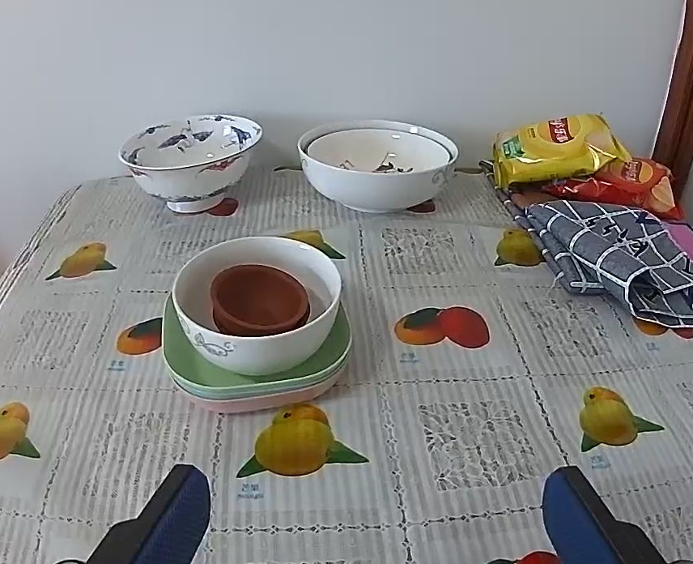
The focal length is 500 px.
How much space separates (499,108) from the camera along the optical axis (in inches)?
27.82

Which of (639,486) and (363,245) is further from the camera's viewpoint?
(363,245)

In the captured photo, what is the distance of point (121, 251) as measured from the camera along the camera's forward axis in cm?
52.4

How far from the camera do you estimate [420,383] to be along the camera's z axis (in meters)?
0.38

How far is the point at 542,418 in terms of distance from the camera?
1.158ft

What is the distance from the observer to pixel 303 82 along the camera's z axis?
0.66m

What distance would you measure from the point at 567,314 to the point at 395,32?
1.467 ft

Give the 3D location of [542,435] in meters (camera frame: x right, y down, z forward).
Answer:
(0.146, 0.112, 0.338)

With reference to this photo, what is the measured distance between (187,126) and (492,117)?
44.6cm

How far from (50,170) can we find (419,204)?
1.863 feet

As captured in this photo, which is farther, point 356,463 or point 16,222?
point 16,222

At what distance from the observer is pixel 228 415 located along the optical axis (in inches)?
13.84

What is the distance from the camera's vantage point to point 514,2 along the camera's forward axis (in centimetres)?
61.3

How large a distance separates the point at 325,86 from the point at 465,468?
0.55 metres

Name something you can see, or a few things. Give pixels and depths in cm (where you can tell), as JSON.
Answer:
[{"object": "large white bowl", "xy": [377, 170]}, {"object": "table", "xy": [466, 425], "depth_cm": 34.5}, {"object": "folded checked cloth", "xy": [652, 263]}, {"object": "blue-patterned footed bowl", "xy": [191, 162]}]

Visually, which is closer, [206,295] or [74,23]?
[206,295]

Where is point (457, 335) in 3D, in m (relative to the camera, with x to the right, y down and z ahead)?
(0.097, 0.046, 0.426)

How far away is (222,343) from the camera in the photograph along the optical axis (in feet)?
1.02
